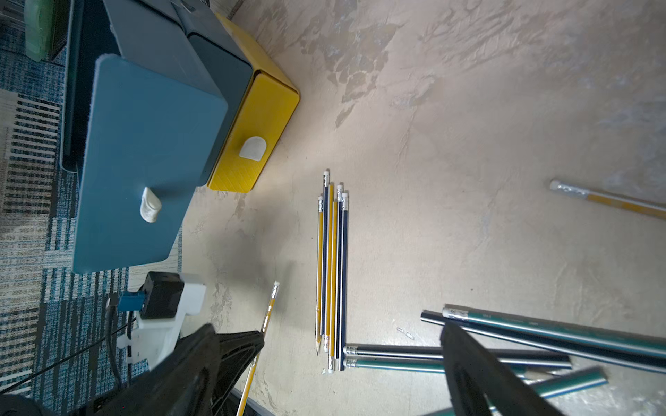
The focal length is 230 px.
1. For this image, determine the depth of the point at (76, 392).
20.3 inches
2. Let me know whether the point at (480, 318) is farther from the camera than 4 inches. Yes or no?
yes
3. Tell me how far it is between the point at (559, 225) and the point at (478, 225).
1.9 inches
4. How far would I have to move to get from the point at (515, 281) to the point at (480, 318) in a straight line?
1.5 inches
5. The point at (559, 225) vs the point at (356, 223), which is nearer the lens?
the point at (559, 225)
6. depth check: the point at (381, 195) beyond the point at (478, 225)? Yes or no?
yes
